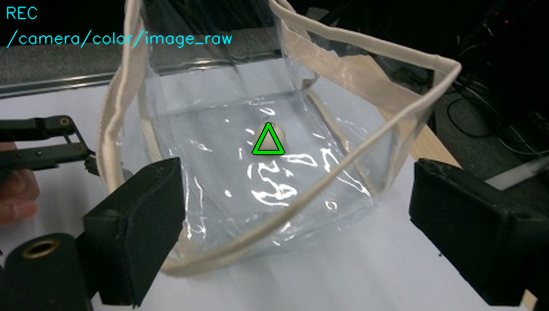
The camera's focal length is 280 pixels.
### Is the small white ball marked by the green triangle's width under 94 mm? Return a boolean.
true

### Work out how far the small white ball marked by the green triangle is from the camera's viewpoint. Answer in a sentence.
Seen from the camera, the small white ball marked by the green triangle lies at a depth of 358 mm.

